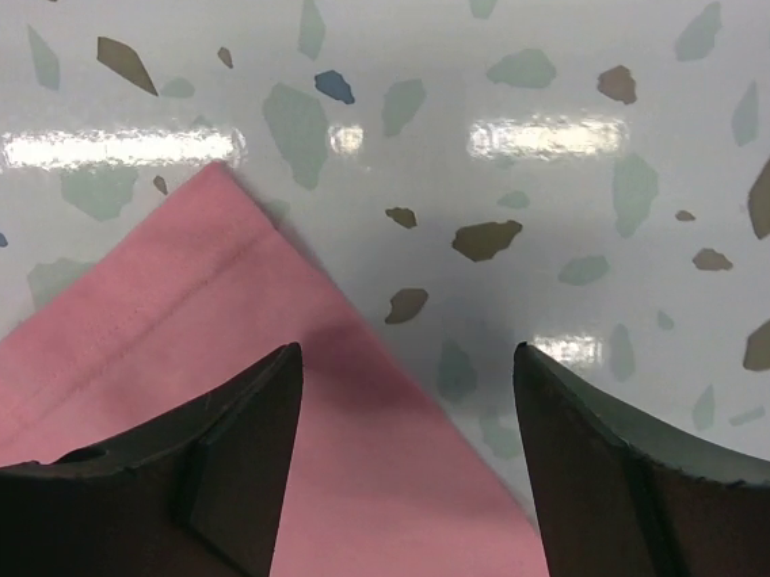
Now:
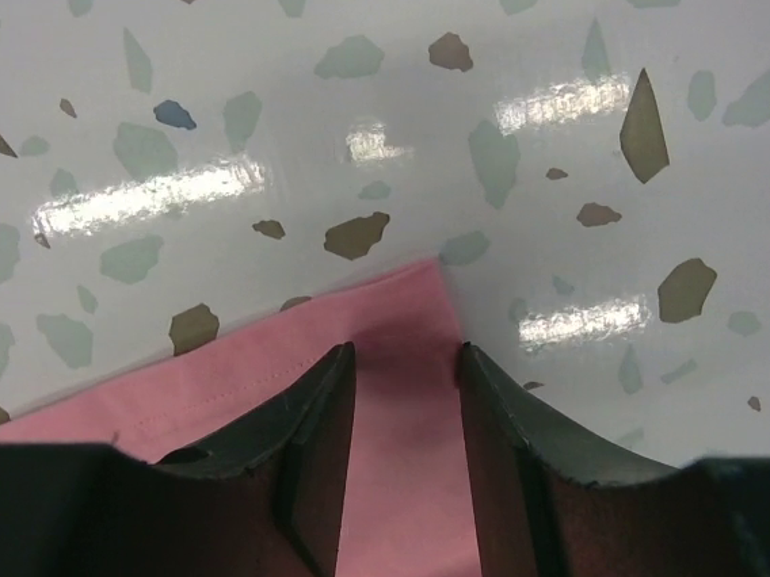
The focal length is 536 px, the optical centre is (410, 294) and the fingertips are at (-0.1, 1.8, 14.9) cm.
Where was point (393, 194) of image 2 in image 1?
[531, 206]
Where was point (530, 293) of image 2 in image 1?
[634, 322]
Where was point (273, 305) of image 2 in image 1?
[385, 292]
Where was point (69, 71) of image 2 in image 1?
[237, 20]
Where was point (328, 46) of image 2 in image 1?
[505, 53]
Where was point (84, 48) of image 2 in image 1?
[260, 1]
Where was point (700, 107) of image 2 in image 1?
out of view
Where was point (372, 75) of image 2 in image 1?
[540, 89]
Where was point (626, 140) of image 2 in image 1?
[754, 197]
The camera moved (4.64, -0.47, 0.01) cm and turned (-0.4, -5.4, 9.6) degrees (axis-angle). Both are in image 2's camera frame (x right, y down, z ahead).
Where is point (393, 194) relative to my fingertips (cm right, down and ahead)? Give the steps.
In image 1: (531, 206)
Lens distortion: small
Corrected for the turn = (531, 206) rotated by (0.4, 5.4, -9.6) degrees = (568, 176)
Shift in x = 568 − 393 = 175 px
Pixels from centre = 568 − 410 = 158 px
Depth = (focal length × move right − pixels from centre × move ahead) ÷ shift = (536 × 4.64 − 158 × 0.01) ÷ 175 = (2487.04 − 1.58) ÷ 175 = 2485.46 ÷ 175 = 14.2 cm
Right of the camera = (x − centre x) × depth ÷ focal length = (393 − 410) × 14.2 ÷ 536 = -0.5 cm
Down from the camera = (y − centre y) × depth ÷ focal length = (194 − 294) × 14.2 ÷ 536 = -2.6 cm
From the fingertips = (right, down, depth) − fingertips = (-0.5, -2.6, 14.2) − (-0.1, 1.8, 14.9) = (-0.4, -4.4, -0.7) cm
Would the fingertips close on that exact spot? no
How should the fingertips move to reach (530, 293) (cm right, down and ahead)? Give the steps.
In image 1: (634, 322)
Lens distortion: small
Corrected for the turn = (634, 322) rotated by (0.4, 5.4, -9.6) degrees = (697, 276)
Shift in x = 697 − 530 = 167 px
Pixels from centre = 697 − 410 = 287 px
Depth = (focal length × move right − pixels from centre × move ahead) ÷ shift = (536 × 4.64 − 287 × 0.01) ÷ 167 = (2487.04 − 2.87) ÷ 167 = 2484.17 ÷ 167 = 14.9 cm
Right of the camera = (x − centre x) × depth ÷ focal length = (530 − 410) × 14.9 ÷ 536 = 3.3 cm
Down from the camera = (y − centre y) × depth ÷ focal length = (293 − 294) × 14.9 ÷ 536 = 0.0 cm
From the fingertips = (right, down, depth) − fingertips = (3.3, 0.0, 14.9) − (-0.1, 1.8, 14.9) = (3.4, -1.8, 0.0) cm
Would the fingertips close on that exact spot? maybe
